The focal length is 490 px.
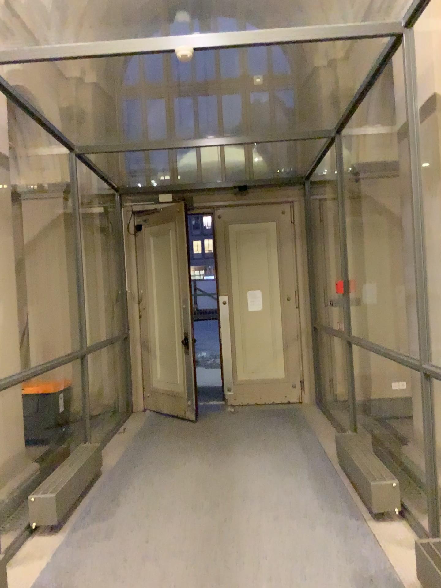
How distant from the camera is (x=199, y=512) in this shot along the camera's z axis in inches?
140

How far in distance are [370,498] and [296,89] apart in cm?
319

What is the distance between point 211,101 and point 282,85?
663mm

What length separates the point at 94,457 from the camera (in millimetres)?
4238

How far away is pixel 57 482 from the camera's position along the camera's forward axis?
144 inches

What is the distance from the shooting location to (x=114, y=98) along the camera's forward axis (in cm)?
402

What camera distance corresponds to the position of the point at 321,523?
3314 mm

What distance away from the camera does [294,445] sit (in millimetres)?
4914

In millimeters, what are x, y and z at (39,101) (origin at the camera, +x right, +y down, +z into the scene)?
(-1418, -1466, 3836)

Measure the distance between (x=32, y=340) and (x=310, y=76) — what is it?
3.39m

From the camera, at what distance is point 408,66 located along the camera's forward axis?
10.0 ft

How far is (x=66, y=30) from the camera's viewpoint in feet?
9.77

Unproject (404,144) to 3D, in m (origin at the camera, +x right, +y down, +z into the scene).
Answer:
(1.13, -0.87, 2.99)

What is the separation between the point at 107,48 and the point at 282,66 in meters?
1.29

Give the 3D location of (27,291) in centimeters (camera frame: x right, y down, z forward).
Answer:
(-179, 4, 455)

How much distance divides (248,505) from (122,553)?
1002 millimetres

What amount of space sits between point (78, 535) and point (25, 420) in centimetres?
178

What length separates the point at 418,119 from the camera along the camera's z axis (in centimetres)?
303
